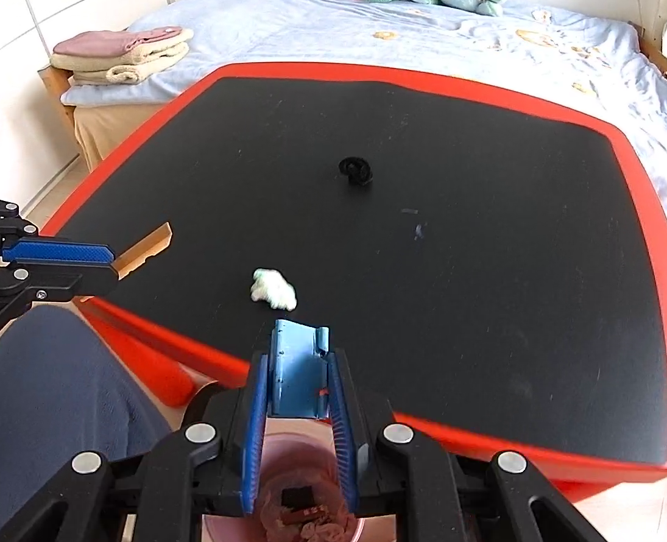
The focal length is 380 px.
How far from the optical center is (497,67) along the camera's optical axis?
0.696m

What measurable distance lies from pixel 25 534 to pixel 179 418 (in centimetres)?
72.7

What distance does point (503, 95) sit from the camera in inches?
18.79

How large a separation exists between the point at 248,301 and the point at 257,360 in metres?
0.174

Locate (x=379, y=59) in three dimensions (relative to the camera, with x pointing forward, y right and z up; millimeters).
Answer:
(715, 109, 452)

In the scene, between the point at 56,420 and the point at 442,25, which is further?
the point at 442,25

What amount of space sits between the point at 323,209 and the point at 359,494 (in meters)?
0.292

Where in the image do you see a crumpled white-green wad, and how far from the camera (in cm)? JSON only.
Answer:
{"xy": [274, 288], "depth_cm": 26.6}

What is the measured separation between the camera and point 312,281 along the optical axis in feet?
0.951

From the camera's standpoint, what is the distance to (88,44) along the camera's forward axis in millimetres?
715

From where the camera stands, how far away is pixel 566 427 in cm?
20.1

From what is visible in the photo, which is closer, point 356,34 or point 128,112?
point 128,112

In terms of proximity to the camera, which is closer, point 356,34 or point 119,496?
point 119,496

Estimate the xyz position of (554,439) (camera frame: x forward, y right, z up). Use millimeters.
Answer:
(197, 148, -109)

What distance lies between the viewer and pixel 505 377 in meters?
0.230

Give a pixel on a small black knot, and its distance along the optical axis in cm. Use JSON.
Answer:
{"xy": [356, 170], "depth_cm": 34.7}

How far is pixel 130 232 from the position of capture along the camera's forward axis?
0.341 m

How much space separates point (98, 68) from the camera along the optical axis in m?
0.733

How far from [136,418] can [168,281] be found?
15.5 centimetres
